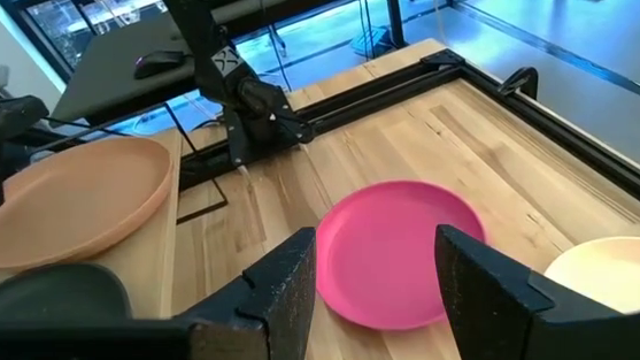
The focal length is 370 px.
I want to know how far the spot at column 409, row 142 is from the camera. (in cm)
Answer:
57.2 centimeters
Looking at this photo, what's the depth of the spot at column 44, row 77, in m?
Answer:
2.924 meters
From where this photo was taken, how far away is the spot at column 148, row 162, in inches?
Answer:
17.0 inches
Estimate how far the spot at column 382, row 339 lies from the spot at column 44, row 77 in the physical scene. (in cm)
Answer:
347.1 centimeters
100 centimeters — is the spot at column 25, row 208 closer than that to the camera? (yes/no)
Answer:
yes
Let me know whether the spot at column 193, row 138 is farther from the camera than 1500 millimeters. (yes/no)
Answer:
no
